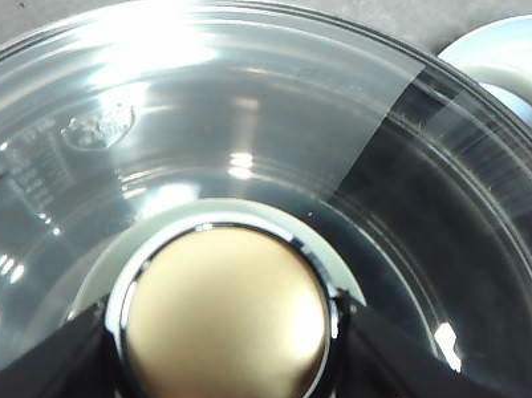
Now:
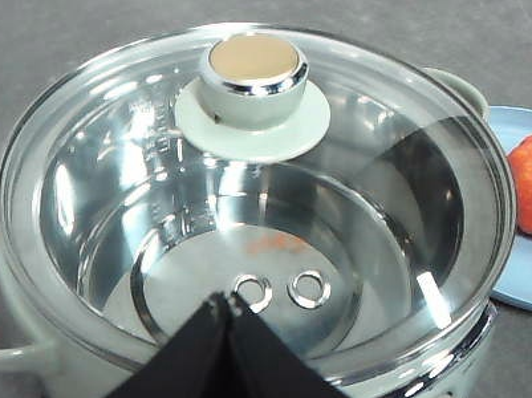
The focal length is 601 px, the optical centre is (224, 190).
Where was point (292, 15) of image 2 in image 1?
out of view
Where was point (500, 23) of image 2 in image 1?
out of view
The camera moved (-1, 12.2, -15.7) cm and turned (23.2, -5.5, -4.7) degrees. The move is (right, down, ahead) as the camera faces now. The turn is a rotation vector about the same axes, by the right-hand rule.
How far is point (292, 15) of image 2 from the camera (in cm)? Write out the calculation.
Match in image 1: out of view, so can't triangulate
Depth ≈ 65.2 cm
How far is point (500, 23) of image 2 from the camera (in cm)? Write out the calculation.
Match in image 1: out of view, so can't triangulate
Depth ≈ 63.5 cm
